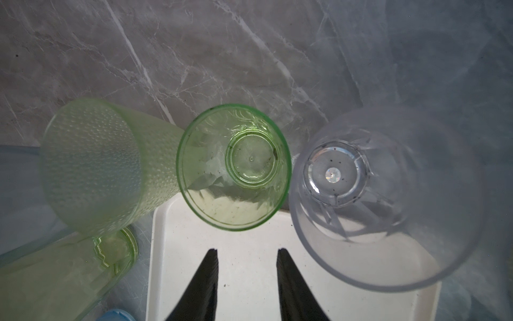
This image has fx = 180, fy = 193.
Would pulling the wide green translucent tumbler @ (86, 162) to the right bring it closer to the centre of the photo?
yes
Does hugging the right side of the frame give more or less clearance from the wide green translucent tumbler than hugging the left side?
more
